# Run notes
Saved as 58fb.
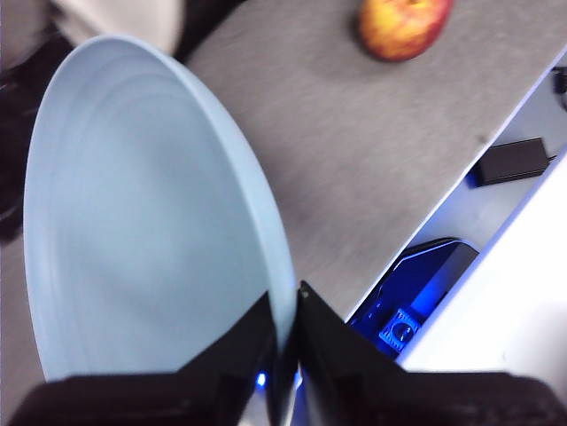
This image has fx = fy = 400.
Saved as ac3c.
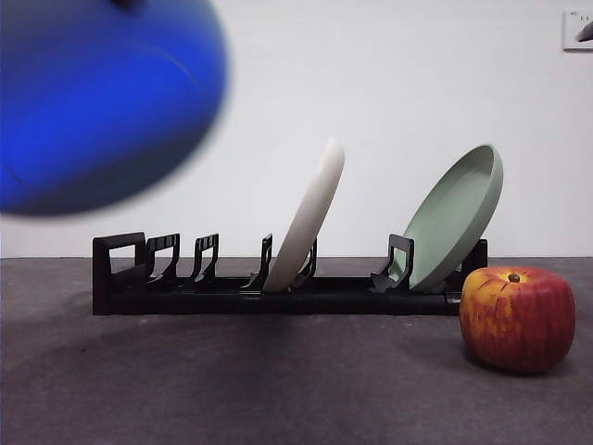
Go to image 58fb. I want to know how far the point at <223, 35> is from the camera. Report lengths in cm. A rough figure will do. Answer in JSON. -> {"value_cm": 38}
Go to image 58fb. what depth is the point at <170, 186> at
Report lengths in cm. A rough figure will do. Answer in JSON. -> {"value_cm": 17}
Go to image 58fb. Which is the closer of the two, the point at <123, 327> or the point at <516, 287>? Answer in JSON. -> {"value": "point at <123, 327>"}
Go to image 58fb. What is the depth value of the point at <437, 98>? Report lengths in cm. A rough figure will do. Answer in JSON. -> {"value_cm": 35}
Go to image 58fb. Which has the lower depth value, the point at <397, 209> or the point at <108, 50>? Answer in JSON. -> {"value": "point at <108, 50>"}
